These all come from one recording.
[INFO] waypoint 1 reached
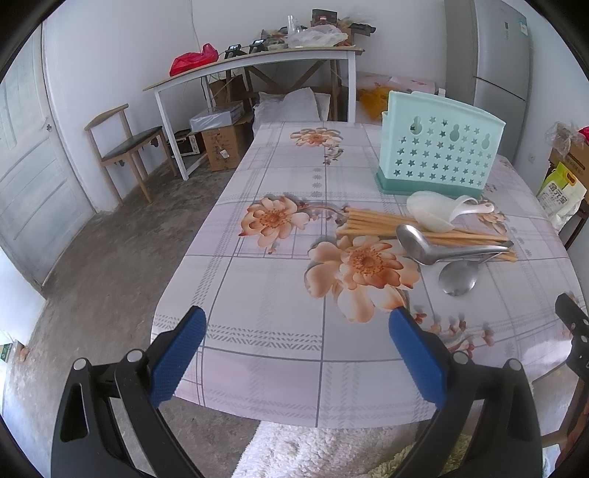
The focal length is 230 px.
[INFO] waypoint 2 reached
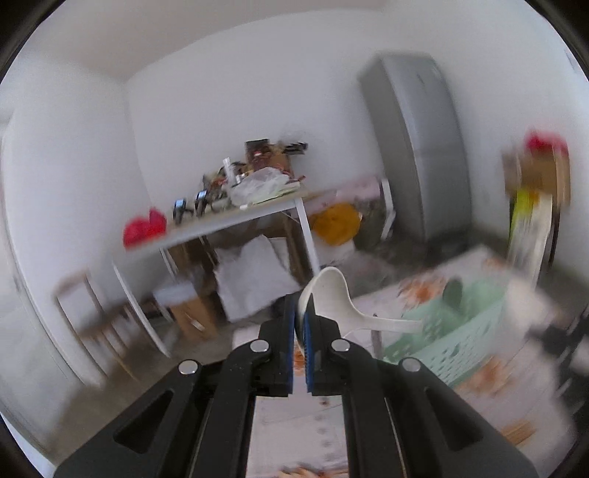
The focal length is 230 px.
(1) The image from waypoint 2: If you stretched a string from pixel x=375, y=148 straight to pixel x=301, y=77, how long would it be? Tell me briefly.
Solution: Looks like 99.8 cm.
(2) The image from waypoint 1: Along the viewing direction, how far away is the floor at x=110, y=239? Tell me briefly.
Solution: I'd estimate 105.7 cm.
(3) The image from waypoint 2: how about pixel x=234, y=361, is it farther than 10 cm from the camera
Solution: No
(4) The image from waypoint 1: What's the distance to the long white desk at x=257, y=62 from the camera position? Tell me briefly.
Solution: Roughly 78.4 cm from the viewpoint.
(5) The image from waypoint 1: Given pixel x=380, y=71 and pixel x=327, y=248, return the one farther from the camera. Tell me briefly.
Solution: Pixel x=380, y=71 is farther.
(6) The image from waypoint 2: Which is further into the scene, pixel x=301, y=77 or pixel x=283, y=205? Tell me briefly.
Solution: Pixel x=301, y=77 is further.
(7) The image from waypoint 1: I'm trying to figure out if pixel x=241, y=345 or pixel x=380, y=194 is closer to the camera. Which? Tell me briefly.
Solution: That's pixel x=241, y=345.
